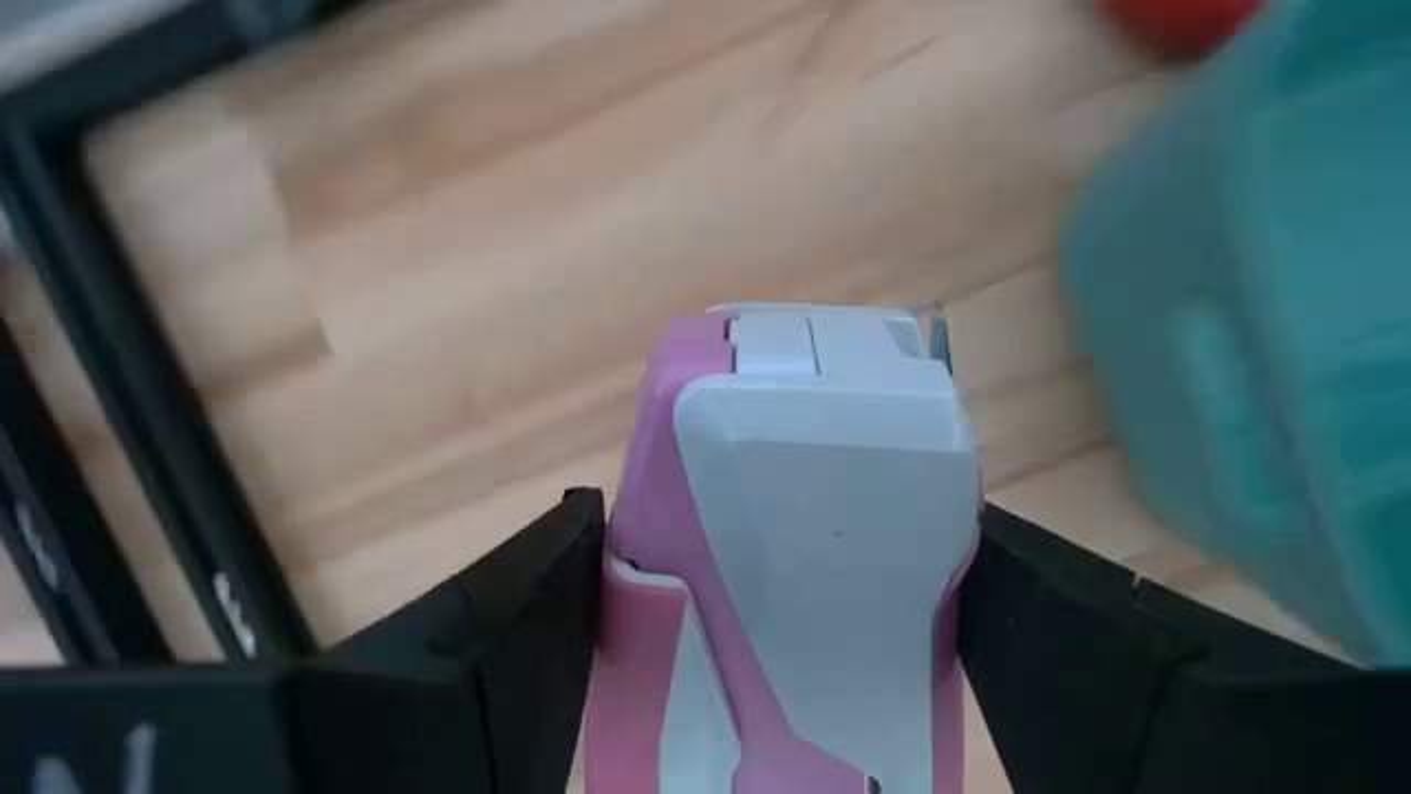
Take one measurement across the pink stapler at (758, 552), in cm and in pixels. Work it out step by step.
True size ≈ 4.3 cm
Opposite edges: (609, 543), (965, 566)
Size in pixels = √((965 - 609)² + (566 - 543)²) = 357 px
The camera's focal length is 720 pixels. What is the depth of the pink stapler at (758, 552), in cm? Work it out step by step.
Distance = focal length · true size / size in pixels = 720 · 4.3 / 357 = 8.7 cm
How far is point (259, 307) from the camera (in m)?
0.252
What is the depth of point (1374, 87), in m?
0.238
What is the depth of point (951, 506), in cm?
8.2
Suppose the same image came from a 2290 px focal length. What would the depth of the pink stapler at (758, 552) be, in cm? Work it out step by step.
Distance = focal length · true size / size in pixels = 2290 · 4.3 / 357 = 27.6 cm
